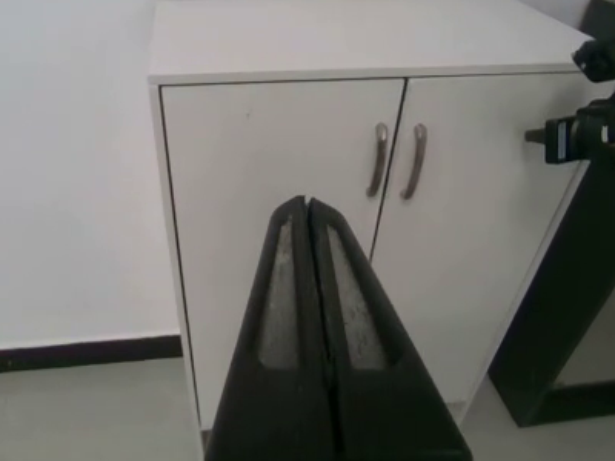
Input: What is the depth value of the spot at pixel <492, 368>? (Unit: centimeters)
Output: 104.9 cm.
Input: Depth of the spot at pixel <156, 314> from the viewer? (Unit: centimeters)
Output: Looks like 96.2 cm.
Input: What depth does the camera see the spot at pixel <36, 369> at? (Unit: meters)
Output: Somewhere near 0.968 m.
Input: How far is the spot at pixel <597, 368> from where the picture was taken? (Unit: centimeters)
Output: The camera is 90.3 cm from the spot at pixel <597, 368>.
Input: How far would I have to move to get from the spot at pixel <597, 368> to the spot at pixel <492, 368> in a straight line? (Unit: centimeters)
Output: Around 19.5 cm.
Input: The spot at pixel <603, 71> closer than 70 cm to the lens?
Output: yes
